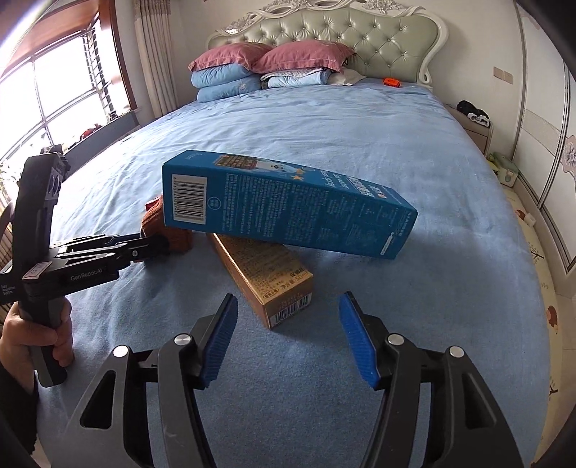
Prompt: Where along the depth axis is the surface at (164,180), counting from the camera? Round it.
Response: 5 in from the camera.

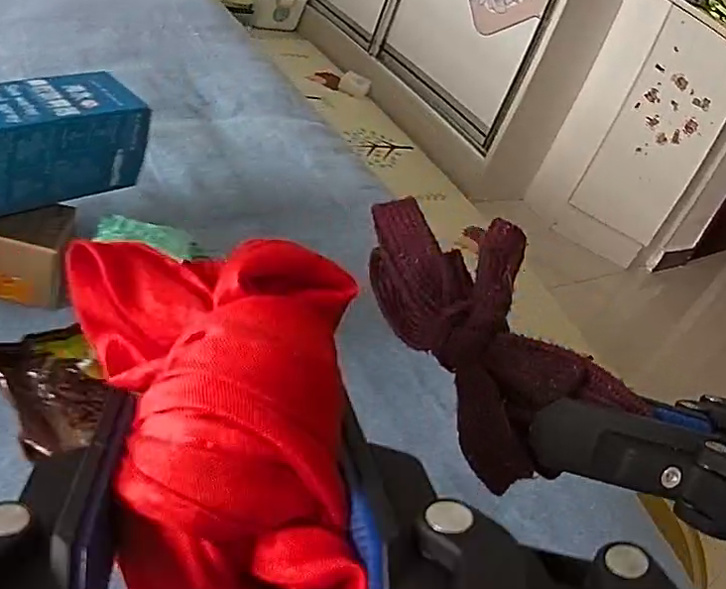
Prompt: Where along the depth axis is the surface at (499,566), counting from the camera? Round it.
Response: 3 in from the camera.

